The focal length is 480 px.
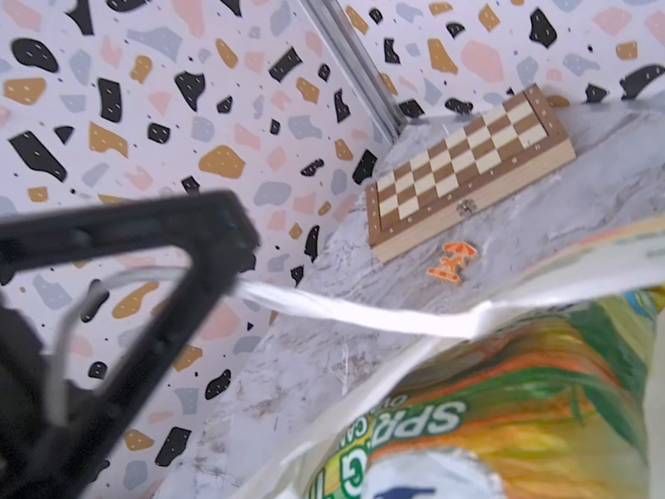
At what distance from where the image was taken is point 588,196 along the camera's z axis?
457mm

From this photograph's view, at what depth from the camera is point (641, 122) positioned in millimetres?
472

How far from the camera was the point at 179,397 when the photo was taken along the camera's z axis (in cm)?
67.0

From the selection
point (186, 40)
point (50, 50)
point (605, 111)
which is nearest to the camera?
point (605, 111)

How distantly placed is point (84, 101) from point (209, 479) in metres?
0.43

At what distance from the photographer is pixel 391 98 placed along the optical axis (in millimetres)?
787

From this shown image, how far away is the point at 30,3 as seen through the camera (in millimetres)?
554

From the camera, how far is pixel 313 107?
0.74 m

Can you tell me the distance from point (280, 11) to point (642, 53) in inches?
17.77

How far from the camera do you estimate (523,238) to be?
1.554 ft

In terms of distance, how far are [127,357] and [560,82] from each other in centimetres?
59.6

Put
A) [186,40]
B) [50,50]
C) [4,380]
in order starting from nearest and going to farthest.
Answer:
[4,380] < [50,50] < [186,40]

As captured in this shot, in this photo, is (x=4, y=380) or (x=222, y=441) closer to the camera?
(x=4, y=380)

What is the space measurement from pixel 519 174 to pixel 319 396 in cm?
31.0

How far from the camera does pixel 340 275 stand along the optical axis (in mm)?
630

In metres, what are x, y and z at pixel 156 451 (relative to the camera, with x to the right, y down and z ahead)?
(-0.245, 0.267, 0.659)

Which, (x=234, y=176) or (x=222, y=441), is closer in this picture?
(x=222, y=441)

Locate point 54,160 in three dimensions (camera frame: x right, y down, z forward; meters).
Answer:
(-0.310, -0.087, 0.576)

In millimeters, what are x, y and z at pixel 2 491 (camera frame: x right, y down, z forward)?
(-63, 44, 91)

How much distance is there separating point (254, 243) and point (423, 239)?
1.527 ft

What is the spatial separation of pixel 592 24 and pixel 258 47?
1.349 ft

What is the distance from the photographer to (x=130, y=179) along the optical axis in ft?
2.04

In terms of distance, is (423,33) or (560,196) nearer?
(560,196)
